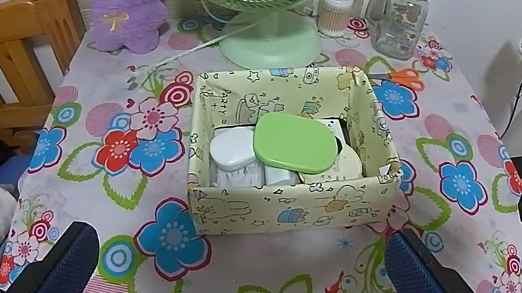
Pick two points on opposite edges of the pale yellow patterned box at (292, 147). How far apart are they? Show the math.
True span ~ 17.3 cm
Opposite edges: (288, 69), (297, 228)
Span in the image = sqrt((297 - 288)**2 + (228 - 69)**2) = 159 px
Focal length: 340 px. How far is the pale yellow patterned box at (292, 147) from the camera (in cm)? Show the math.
Depth = focal length * true span / span in the image = 340 * 17.3 / 159 = 37.0 cm
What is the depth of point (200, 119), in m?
0.341
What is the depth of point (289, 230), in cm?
34.4
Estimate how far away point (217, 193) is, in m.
0.284
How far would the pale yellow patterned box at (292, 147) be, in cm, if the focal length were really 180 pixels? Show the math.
Depth = focal length * true span / span in the image = 180 * 17.3 / 159 = 19.6 cm
